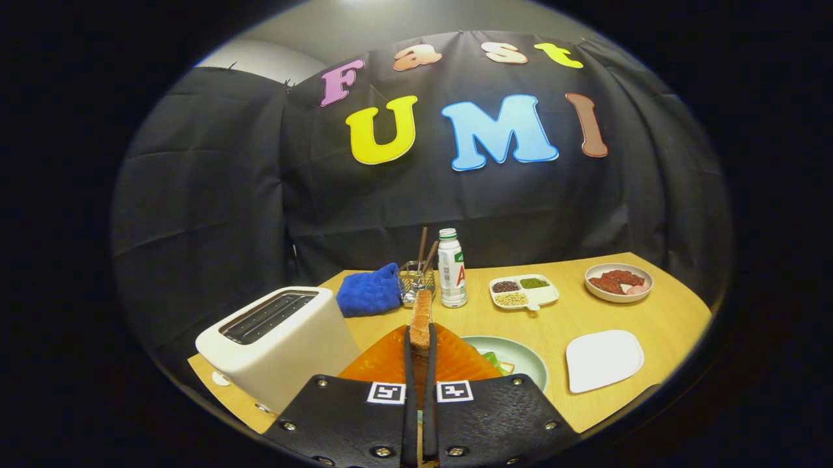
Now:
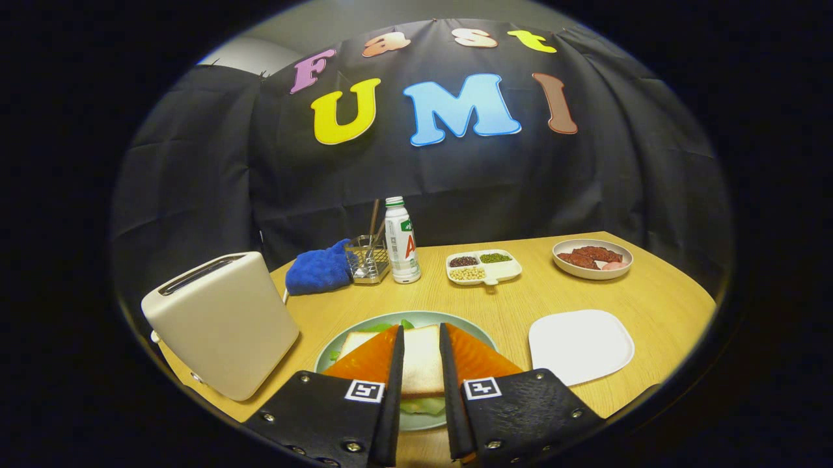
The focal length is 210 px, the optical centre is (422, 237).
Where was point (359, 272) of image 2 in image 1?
[409, 296]
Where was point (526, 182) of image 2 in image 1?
[561, 207]
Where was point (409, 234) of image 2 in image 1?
[460, 264]
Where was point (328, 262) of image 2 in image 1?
[379, 287]
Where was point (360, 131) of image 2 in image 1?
[401, 152]
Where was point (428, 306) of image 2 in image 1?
[478, 330]
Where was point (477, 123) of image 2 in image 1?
[517, 149]
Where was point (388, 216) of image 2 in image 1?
[442, 247]
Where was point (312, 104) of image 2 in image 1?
[346, 119]
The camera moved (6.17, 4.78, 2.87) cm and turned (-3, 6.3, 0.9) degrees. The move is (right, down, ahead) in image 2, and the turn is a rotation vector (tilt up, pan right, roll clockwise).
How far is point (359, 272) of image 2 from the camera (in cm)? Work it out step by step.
In image 1: (409, 296)
Lens distortion: too large to triangulate
Depth by eye ≈ 45.6 cm
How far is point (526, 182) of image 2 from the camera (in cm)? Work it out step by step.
In image 1: (561, 207)
Lens distortion: too large to triangulate
Depth by eye ≈ 58.6 cm
